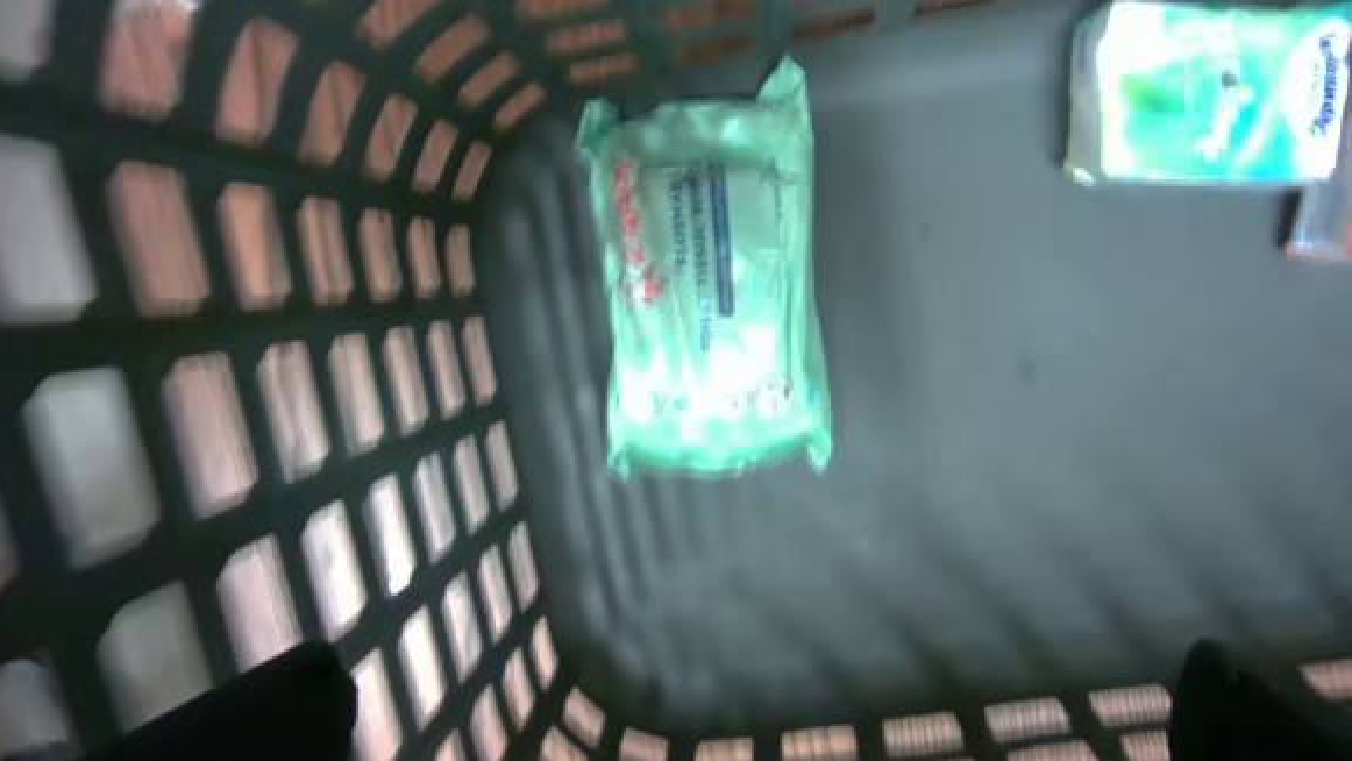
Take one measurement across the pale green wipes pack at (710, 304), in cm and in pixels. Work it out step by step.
Physical size ≈ 12.0 cm
Endpoints: (691, 103), (726, 473)
Size in pixels = sqrt((726 - 691)^2 + (473 - 103)^2) = 372 px
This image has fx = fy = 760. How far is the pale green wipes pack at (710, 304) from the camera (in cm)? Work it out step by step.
Distance = focal length * physical size / size in pixels = 760 * 12.0 / 372 = 24.5 cm
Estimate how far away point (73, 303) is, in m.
0.113
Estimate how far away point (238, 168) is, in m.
0.146
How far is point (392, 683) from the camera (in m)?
0.178
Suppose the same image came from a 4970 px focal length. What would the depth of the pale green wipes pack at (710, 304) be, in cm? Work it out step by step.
Distance = focal length * physical size / size in pixels = 4970 * 12.0 / 372 = 160.3 cm
